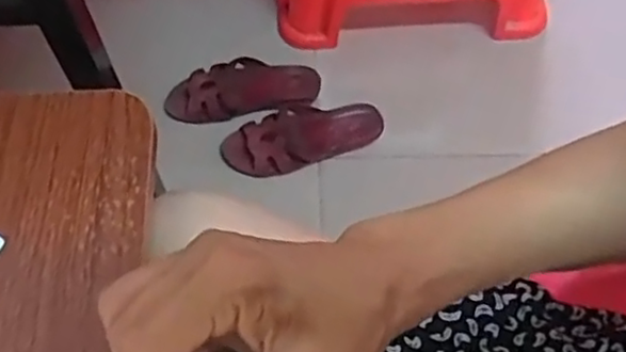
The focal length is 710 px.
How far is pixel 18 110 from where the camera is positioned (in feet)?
1.397

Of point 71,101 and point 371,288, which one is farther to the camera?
point 71,101

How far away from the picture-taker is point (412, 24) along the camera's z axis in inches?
43.41

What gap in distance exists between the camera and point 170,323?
0.819 feet

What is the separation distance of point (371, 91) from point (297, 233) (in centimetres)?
66.8

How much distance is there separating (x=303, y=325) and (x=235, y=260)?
0.117ft

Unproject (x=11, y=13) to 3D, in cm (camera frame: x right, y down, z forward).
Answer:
(-21.9, -11.8, 50.3)

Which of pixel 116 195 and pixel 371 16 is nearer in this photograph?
pixel 116 195

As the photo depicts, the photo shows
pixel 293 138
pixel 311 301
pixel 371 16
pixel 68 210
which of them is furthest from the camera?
pixel 371 16

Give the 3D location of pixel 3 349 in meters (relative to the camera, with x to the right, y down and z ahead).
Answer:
(-0.167, 0.094, 0.377)

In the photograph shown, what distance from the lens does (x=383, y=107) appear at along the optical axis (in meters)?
1.179

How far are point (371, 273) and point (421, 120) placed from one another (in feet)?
3.084

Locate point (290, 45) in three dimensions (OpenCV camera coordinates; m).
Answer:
(-0.034, -0.196, 1.069)

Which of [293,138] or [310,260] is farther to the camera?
[293,138]

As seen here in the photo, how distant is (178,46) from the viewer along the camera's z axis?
1027 millimetres

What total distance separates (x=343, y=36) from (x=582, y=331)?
708 mm

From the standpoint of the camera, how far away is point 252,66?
1031 millimetres

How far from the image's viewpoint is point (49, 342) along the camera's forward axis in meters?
0.380

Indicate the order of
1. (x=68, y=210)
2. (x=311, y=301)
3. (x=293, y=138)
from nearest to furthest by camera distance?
1. (x=311, y=301)
2. (x=68, y=210)
3. (x=293, y=138)

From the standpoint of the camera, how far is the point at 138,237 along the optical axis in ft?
1.328

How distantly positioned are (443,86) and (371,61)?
13.9 cm

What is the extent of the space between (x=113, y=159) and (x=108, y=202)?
0.027 m

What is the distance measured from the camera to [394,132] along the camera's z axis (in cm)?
120.5
